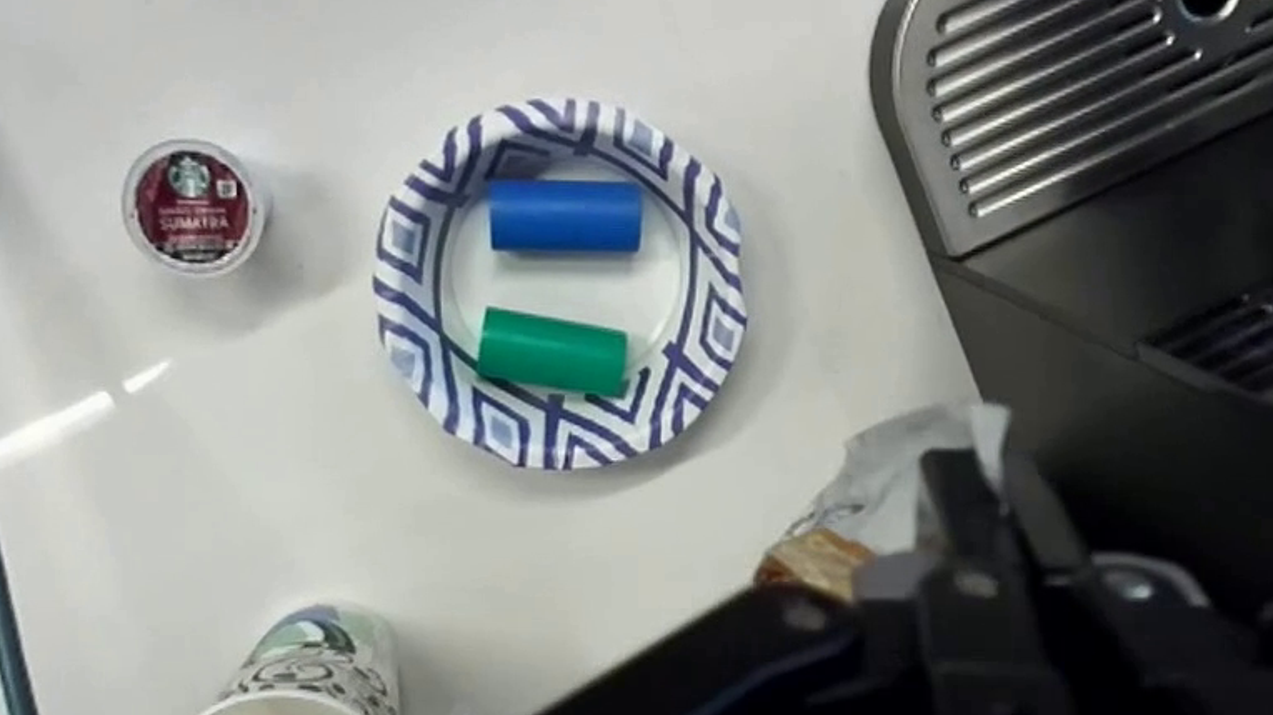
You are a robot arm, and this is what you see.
Suppose a bug flipped the camera feed horizontally. Would the coffee pod near x=192, y=209 then show up to the left or right of the packet near x=883, y=480?
Right.
If something moved straight from the lens to each object at the same pace, which trip, to the coffee pod near x=192, y=209 or the packet near x=883, y=480, would be quicker?
The packet.
Starting at the middle of the photo, does the path to the coffee pod near x=192, y=209 head away from or towards the left border?
Towards.
Does dragging the packet near x=883, y=480 rightward take it away from the middle of the image?
Yes.
If the picture were mirrored top-to-bottom, would the packet near x=883, y=480 then sit nearer the top edge than the coffee pod near x=192, y=209?
Yes.
